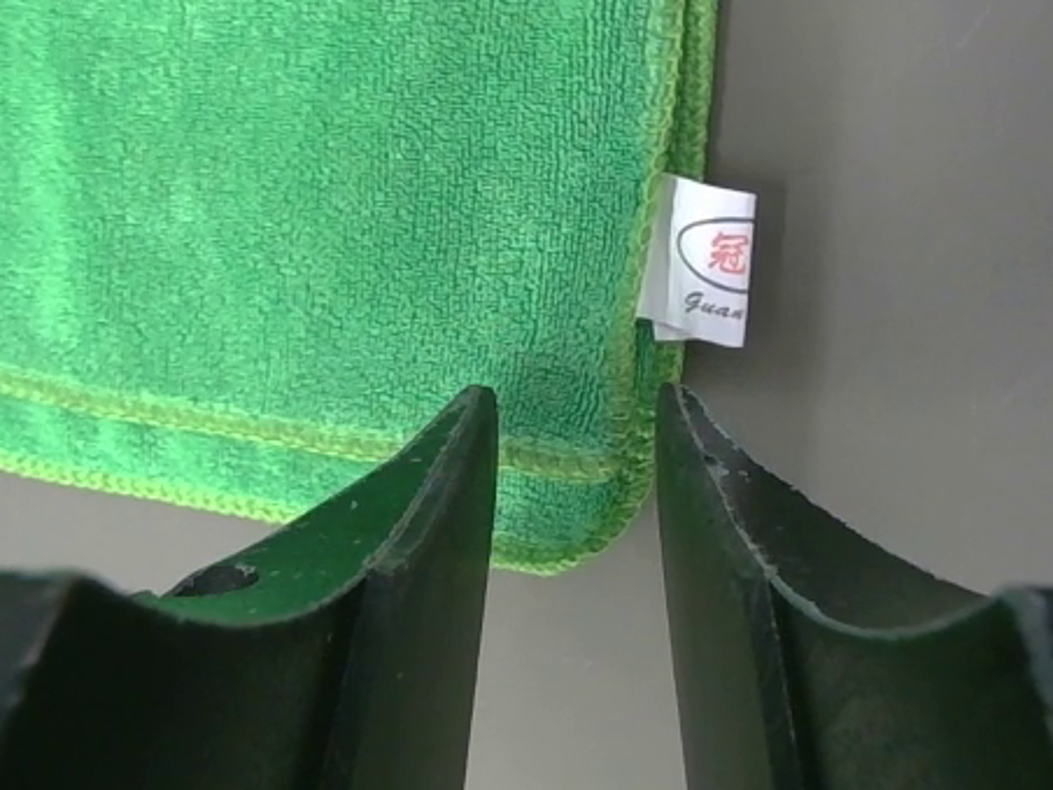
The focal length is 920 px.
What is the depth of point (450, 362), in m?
0.161
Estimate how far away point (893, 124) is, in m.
0.138
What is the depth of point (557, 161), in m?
0.150
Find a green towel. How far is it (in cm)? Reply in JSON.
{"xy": [285, 33], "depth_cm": 15.6}
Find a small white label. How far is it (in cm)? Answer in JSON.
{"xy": [695, 294], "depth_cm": 14.4}
